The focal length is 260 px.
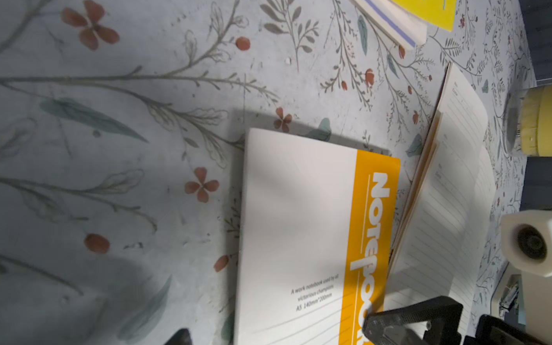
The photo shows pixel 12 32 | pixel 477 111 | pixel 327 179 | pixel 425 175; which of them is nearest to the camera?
pixel 12 32

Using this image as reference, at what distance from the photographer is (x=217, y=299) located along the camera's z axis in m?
0.12

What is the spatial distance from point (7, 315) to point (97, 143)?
56 mm

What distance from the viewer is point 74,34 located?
3.67 inches

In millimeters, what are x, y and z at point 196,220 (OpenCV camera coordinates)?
(-34, 20, 117)

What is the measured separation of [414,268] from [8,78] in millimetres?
281

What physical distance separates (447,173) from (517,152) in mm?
389

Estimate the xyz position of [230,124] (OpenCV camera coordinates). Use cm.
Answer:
(-2.1, -2.0, 12.6)

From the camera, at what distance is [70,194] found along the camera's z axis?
0.302 ft

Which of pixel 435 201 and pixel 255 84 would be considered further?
pixel 435 201

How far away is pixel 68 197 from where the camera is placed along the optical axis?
0.09 m

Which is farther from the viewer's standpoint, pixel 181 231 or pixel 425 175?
pixel 425 175

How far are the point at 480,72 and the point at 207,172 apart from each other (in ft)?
1.32

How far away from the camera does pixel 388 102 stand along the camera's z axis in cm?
20.8

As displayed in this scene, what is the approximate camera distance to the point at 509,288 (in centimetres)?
46.9

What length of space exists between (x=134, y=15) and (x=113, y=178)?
56 mm

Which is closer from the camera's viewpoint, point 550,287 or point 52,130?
point 52,130

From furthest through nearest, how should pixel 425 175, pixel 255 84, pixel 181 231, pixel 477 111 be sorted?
pixel 477 111, pixel 425 175, pixel 255 84, pixel 181 231

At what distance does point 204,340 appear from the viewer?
120 millimetres

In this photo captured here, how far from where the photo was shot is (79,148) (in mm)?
94

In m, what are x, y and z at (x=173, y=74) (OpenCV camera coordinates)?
(-0.040, -0.036, 0.111)

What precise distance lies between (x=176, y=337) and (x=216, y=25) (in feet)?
0.38

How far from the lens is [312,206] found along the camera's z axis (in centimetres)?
14.9
